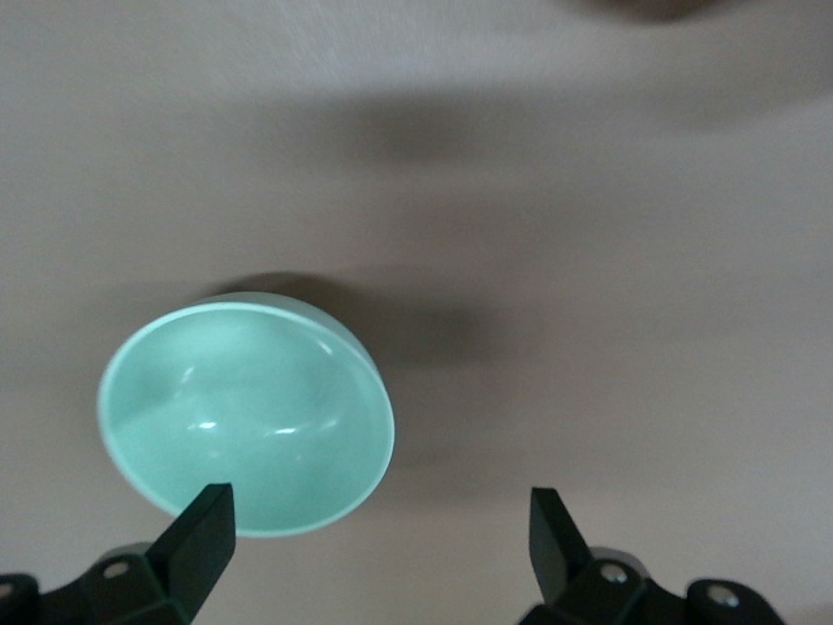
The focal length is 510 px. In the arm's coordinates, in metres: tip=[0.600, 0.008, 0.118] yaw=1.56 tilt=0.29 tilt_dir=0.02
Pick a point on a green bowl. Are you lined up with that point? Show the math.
Green bowl: at (250, 391)
Going straight down, the gripper lands at: (395, 328)
Error right in the image ≈ -0.082 m
Error up in the image ≈ -0.031 m
Image right, in the arm's axes = (cos(yaw), sin(yaw)) = (cos(1.56), sin(1.56)) = (0.011, 1.000)
Image up, in the arm's axes = (-sin(yaw), cos(yaw)) = (-1.000, 0.011)
Move = error right * image right + error up * image up = -0.082 * (0.011, 1.000) + (-0.031) * (-1.000, 0.011) = (0.030, -0.082) m
Target = tip + move = (0.600, 0.008) + (0.030, -0.082) = (0.630, -0.074) m
Length of the move = sqrt(0.030^2 + (-0.082)^2) = 0.087 m
Lined up (within 0.02 m)? 0.087 >= 0.02, so no
